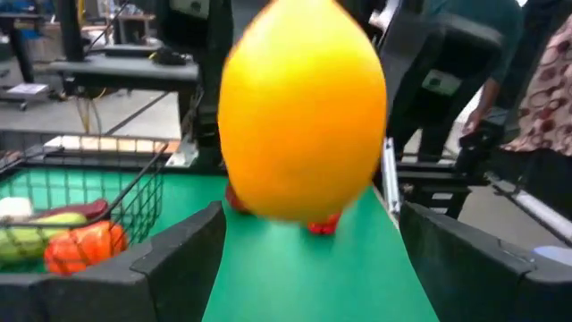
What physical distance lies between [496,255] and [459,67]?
0.441 ft

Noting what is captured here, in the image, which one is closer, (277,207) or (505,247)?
(505,247)

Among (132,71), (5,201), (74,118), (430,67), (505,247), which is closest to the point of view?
(505,247)

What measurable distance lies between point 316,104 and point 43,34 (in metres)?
5.060

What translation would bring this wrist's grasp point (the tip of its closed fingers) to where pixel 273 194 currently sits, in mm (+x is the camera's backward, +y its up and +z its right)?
(17, 9, -15)

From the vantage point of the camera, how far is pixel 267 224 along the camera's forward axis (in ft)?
1.575

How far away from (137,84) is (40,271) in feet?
2.172

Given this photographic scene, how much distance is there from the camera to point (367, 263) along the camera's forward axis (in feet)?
1.365

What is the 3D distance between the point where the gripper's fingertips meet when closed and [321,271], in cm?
31.6

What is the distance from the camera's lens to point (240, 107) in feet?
0.281

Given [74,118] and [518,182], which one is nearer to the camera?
[518,182]

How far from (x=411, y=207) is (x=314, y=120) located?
0.048 m

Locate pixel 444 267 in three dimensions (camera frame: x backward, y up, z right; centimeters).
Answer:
(-8.0, -2.9, 4.4)

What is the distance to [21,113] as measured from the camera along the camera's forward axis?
3.164 metres

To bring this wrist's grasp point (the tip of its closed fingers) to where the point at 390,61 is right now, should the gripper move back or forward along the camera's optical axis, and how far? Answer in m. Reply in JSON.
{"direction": "forward", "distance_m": 0.052}

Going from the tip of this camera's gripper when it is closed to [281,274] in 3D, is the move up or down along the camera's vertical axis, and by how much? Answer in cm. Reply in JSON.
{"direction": "down", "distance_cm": 12.8}

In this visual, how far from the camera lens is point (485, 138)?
640 millimetres

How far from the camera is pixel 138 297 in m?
0.055

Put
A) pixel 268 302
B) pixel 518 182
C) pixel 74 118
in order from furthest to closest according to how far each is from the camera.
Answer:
pixel 74 118 > pixel 518 182 > pixel 268 302

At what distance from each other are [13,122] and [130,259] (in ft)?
13.020

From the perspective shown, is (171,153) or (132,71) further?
(132,71)

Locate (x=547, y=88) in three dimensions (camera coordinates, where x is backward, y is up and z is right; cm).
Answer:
(-236.0, 61.7, 213.3)

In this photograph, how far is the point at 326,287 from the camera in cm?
37.2

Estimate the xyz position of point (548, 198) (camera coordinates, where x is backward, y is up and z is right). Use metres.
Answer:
(-2.458, -0.294, 2.230)

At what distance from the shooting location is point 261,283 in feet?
1.217

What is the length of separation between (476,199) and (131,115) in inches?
142.64

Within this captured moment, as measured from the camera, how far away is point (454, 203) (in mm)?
686
